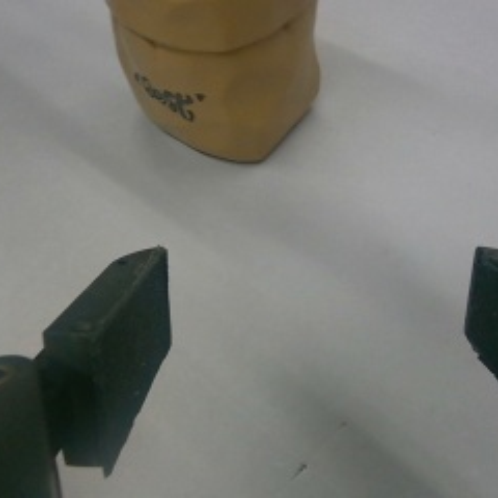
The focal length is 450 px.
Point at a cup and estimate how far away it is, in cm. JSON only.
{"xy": [218, 88], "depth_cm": 15.9}
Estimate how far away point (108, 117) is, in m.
0.22
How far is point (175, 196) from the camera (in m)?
0.19
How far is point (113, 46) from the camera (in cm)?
24.5
